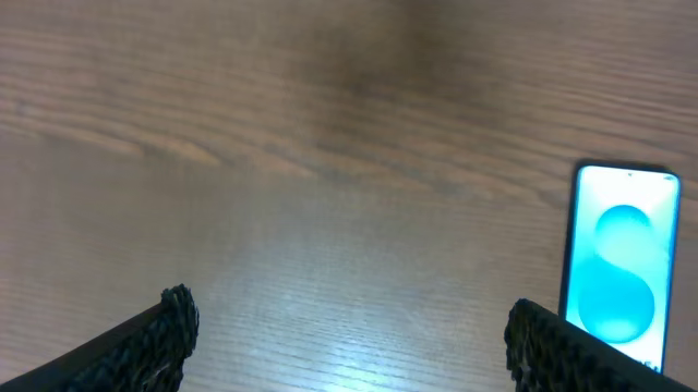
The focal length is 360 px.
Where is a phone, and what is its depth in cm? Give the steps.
Pixel: (622, 261)
Endpoints: (562, 260), (672, 270)
Apparent size = √((672 − 562)² + (270 − 260)²) = 110 px
Physical size ≈ 7.8 cm
Depth = focal length × physical size ÷ apparent size = 360 × 7.8 ÷ 110 = 25.5 cm
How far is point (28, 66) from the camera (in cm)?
27.2
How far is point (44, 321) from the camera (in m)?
0.27
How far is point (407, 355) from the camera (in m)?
0.27
